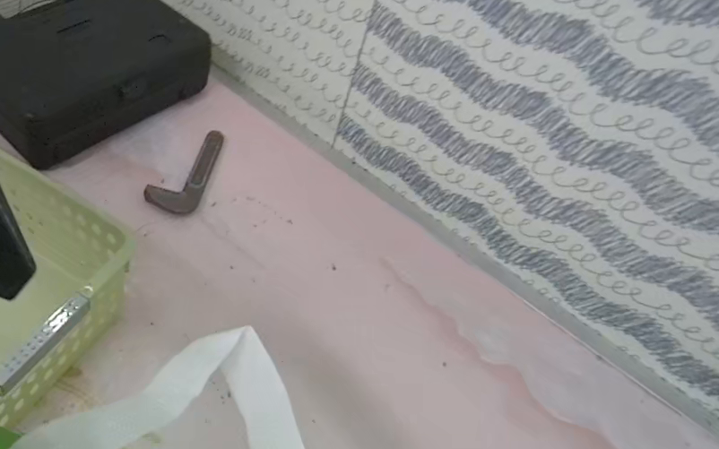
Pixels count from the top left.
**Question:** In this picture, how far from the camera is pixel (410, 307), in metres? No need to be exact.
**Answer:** about 0.55 m

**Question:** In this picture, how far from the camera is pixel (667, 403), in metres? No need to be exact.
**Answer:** about 0.58 m

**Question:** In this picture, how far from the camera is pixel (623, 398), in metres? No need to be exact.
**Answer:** about 0.55 m

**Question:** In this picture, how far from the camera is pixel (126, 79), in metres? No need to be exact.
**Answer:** about 0.57 m

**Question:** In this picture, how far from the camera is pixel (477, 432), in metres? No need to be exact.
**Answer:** about 0.49 m

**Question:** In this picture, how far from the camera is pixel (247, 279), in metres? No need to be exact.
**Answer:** about 0.52 m

